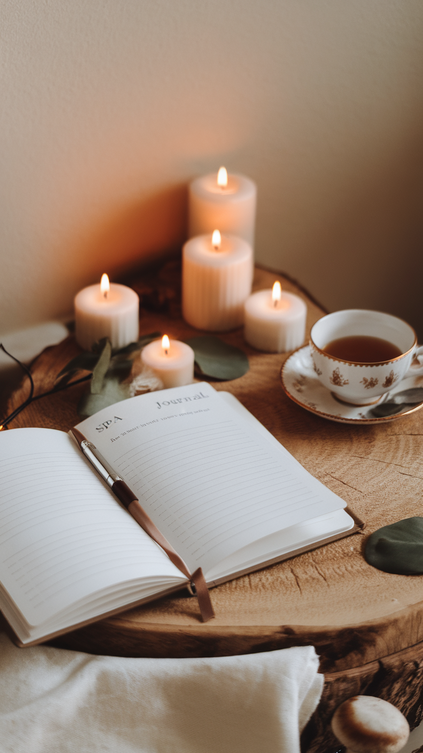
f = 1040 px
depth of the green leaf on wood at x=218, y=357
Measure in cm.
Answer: Its depth is about 98.3 cm.
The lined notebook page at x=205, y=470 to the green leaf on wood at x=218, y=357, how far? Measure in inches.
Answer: Approximately 7.6 in.
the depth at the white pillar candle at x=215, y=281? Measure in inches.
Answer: About 39.5 in from the camera.
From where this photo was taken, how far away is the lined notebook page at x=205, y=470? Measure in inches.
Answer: Roughly 32.1 in.
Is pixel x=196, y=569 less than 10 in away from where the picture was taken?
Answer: no
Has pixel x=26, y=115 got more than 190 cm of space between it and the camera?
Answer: no
